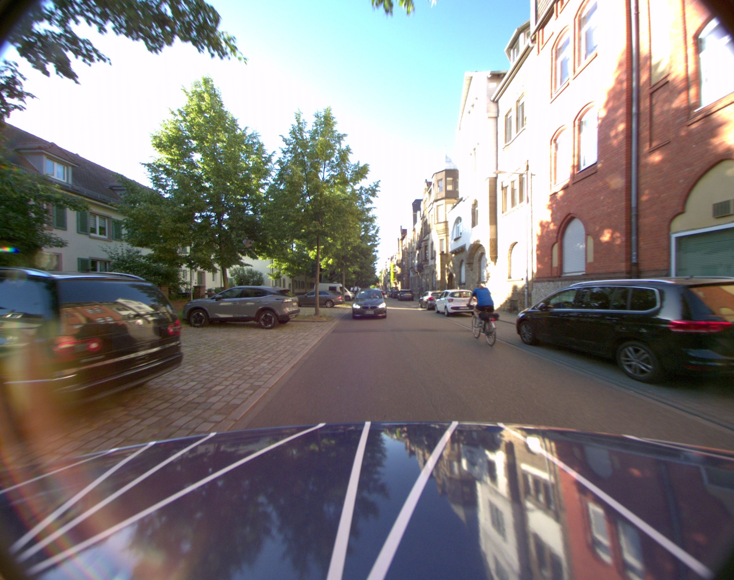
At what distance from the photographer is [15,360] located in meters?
2.28

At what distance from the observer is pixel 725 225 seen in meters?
5.75

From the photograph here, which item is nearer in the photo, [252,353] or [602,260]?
[252,353]

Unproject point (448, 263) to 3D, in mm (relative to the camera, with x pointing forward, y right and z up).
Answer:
(29422, 9105, 3388)

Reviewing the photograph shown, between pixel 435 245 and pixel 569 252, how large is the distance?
21.8 metres

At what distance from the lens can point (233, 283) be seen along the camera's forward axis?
108 feet

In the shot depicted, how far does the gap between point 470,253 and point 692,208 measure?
518 inches

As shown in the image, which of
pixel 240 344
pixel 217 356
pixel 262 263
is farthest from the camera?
pixel 262 263

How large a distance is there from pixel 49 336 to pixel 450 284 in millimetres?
26946

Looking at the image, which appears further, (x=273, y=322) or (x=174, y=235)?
(x=174, y=235)

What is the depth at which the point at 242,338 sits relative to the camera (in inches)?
334

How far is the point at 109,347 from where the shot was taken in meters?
2.88

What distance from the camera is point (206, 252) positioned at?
12258 millimetres

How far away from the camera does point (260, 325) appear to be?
9.60 m

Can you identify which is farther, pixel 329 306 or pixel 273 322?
pixel 329 306

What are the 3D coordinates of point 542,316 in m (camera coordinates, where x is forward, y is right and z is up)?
(6.24, 4.21, -0.57)

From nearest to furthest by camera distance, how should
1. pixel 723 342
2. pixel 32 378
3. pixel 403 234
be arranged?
pixel 32 378, pixel 723 342, pixel 403 234

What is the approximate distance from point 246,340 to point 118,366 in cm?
537

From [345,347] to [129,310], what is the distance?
4.96 m

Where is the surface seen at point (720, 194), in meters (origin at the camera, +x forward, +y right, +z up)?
(5.84, 7.98, 2.22)

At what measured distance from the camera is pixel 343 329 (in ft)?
35.4

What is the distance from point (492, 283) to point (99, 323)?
58.7 ft

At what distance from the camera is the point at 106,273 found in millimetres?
14729
